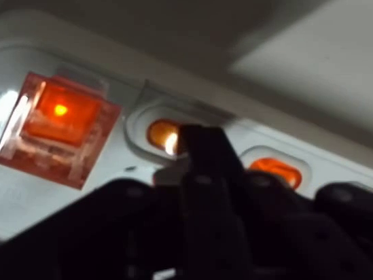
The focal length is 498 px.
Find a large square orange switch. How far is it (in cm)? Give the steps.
Position in the image: (62, 118)
Edge pixels: (11, 110), (101, 150)
Apparent size = sqrt((101 - 11)**2 + (150 - 110)**2) = 98 px
Actual size ~ 3.3 cm
Distance = focal length * actual size / apparent size = 498 * 3.3 / 98 = 16.8 cm
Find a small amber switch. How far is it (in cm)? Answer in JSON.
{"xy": [162, 133], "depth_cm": 17.1}
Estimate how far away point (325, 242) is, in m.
0.096
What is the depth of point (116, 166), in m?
0.176
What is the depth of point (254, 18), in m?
0.198
